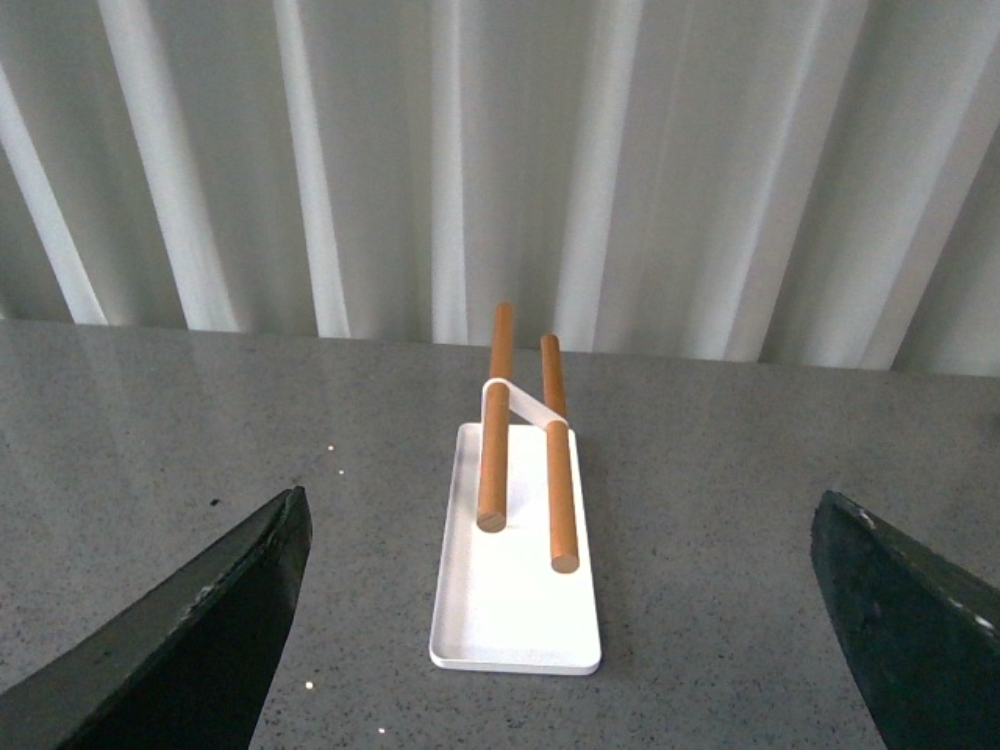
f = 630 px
Quick sanity check: is the white tray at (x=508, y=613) closer than 0.8 m to the end effector tips? (yes/no)
yes
